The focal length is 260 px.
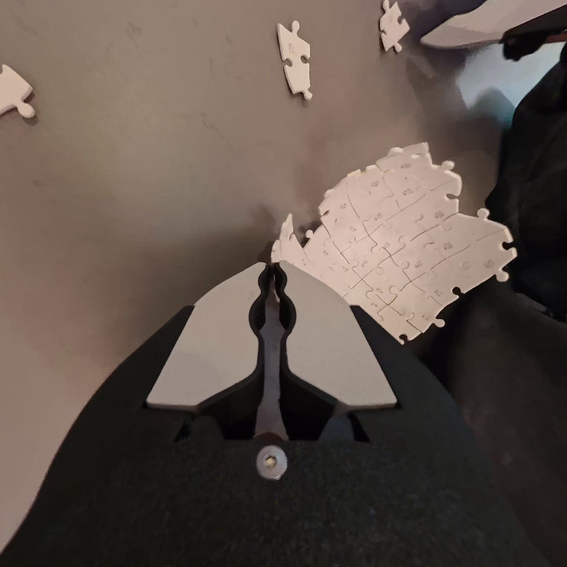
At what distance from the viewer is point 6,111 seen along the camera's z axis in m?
0.11

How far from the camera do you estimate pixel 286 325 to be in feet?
0.33

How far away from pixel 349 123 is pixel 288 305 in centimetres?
18.1

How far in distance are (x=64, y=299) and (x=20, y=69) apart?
10.6cm

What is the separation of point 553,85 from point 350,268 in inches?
12.73

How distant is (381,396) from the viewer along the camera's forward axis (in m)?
0.07

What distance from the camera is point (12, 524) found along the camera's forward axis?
119 mm

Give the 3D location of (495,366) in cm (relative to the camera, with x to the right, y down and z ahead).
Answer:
(19.0, 7.6, 23.9)

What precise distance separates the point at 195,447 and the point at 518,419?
27.0 cm

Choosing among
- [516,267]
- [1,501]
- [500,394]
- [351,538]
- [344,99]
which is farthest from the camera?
[516,267]

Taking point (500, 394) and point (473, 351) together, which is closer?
point (500, 394)

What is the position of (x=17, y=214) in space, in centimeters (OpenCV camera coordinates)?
(-12.3, -3.2, 11.4)

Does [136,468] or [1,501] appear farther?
[1,501]

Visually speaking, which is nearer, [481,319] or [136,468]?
[136,468]

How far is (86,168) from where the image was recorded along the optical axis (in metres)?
0.13

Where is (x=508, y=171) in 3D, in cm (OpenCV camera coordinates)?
(26.3, -13.1, 31.2)

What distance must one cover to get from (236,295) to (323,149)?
0.493 ft

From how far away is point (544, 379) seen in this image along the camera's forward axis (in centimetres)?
21.3

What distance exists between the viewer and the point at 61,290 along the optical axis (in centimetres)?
12.4

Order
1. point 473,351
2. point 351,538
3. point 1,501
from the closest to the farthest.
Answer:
point 351,538, point 1,501, point 473,351

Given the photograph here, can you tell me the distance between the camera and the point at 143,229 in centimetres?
14.0

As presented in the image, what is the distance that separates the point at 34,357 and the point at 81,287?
3.9 cm

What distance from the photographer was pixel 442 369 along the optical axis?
0.28 meters
